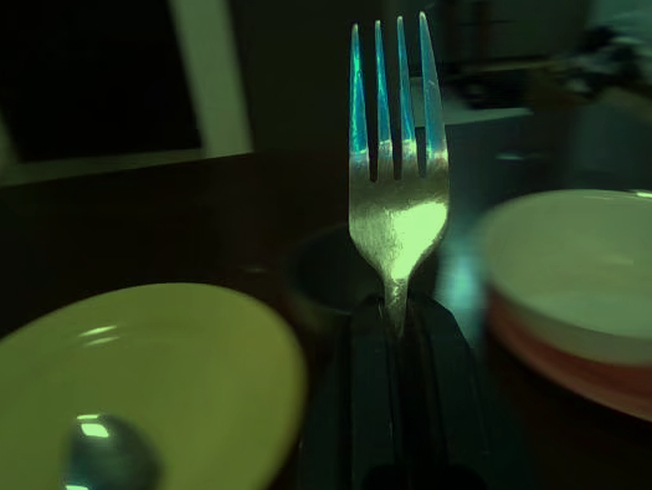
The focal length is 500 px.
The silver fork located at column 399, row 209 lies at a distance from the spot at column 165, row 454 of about twenty centimetres.
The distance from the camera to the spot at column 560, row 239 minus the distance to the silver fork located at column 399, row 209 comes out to nineteen centimetres.
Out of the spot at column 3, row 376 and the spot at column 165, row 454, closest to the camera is the spot at column 165, row 454.
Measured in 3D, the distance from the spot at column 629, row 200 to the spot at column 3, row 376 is forty centimetres.
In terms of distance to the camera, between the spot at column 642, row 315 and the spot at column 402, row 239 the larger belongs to the spot at column 642, row 315.
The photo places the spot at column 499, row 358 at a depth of twenty-eight centimetres.
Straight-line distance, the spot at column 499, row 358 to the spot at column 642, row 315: nine centimetres.
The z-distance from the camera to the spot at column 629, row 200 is thirty-one centimetres.
